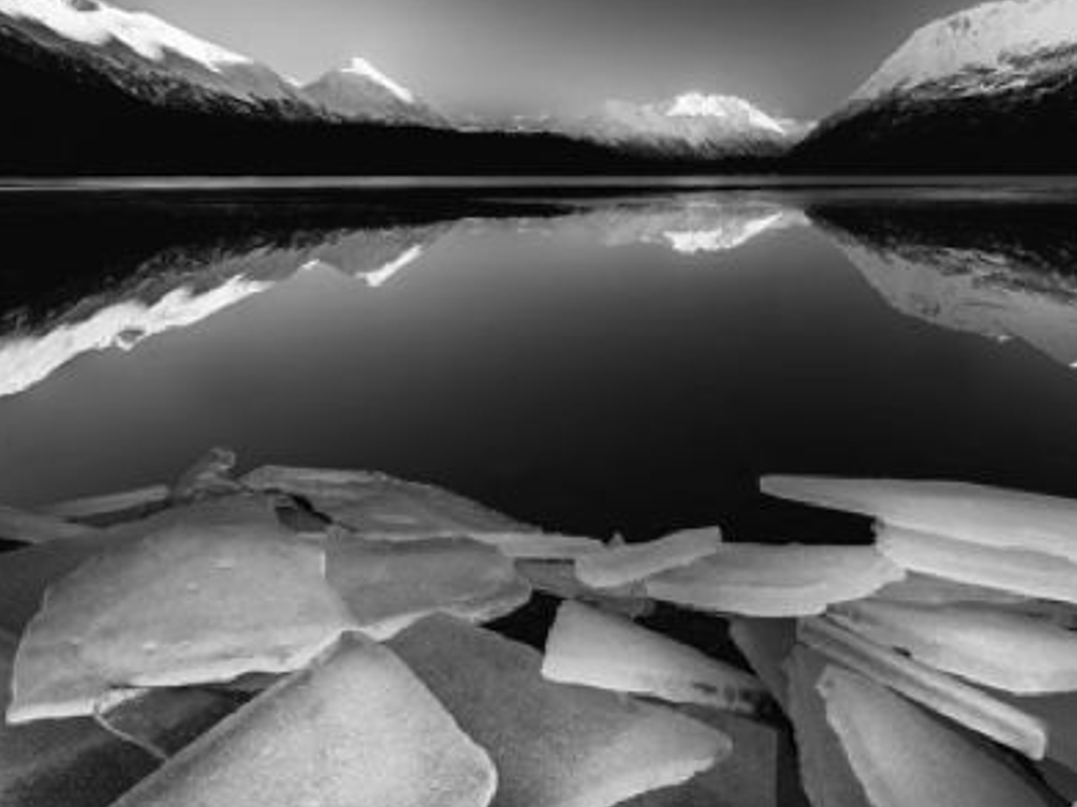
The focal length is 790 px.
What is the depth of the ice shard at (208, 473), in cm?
230.9
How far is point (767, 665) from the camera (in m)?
1.503
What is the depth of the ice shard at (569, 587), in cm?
171.9
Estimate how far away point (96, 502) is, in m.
2.213
